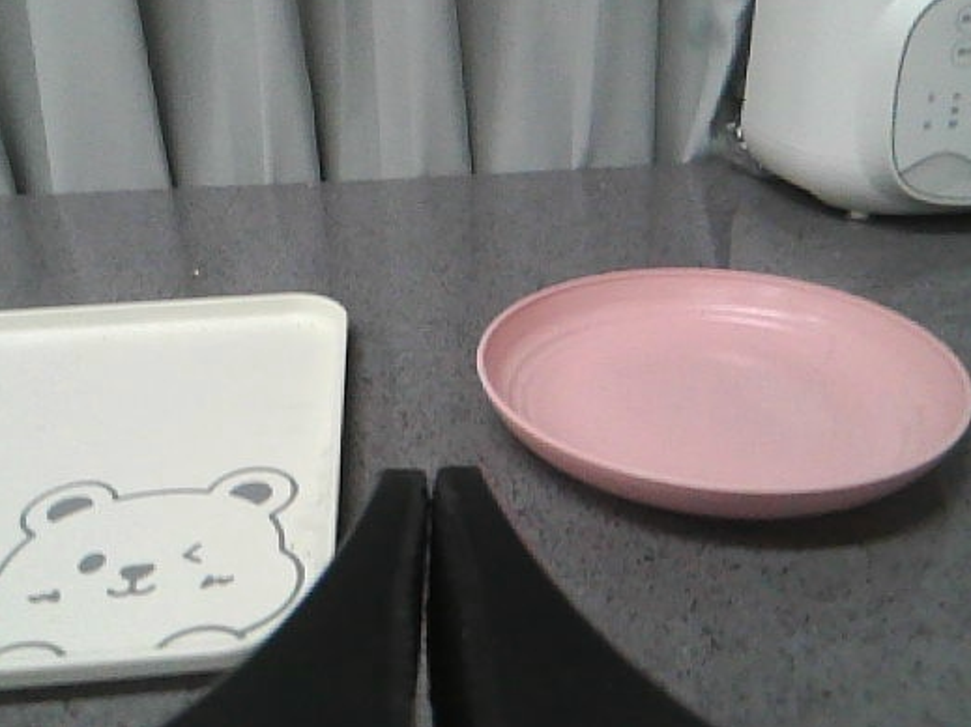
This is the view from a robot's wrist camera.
As pictured, are the gripper fingers to the left or the right of the tray at (85, 492)? right
For the pink plate at (708, 391), the stationary target, which direction must the tray at (85, 492) be moved horizontally in the image? right
